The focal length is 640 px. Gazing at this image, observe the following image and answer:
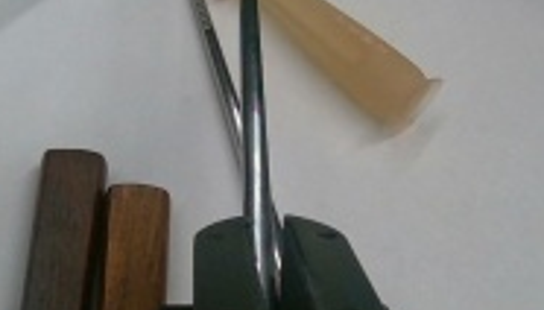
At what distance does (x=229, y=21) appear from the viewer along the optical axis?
211 mm

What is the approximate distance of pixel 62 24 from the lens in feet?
0.638

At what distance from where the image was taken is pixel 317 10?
0.205 metres

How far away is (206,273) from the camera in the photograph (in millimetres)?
85

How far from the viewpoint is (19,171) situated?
0.530 feet

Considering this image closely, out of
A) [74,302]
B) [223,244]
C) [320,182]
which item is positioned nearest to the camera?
[223,244]

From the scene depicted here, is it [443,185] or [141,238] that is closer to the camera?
[141,238]

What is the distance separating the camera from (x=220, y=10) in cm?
21.3

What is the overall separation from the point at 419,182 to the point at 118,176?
0.087 metres

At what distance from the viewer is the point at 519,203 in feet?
0.637

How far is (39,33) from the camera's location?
0.191 meters

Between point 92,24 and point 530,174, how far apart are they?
142 mm

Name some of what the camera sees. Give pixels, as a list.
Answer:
- silver metal rod (250, 68)

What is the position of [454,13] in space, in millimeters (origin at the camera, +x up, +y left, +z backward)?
(49, -64, -240)

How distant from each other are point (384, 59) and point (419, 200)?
0.138 feet

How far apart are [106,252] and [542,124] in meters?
0.149

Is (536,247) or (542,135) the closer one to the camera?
(536,247)

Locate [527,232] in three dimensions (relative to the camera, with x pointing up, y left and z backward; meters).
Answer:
(-0.023, -0.073, -0.189)
